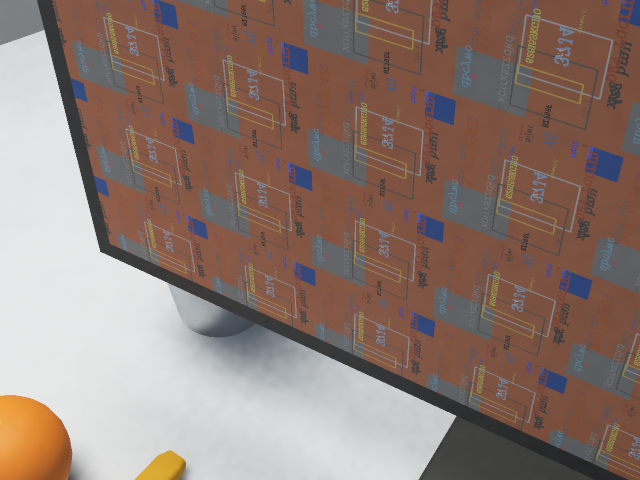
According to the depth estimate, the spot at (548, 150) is 328 mm from the camera.
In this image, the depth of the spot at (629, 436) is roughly 397 mm.
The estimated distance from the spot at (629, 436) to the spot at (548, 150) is 133 mm.
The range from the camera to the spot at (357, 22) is 335 mm.
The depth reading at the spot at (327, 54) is 351 mm.
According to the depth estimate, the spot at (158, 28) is 388 mm from the camera.
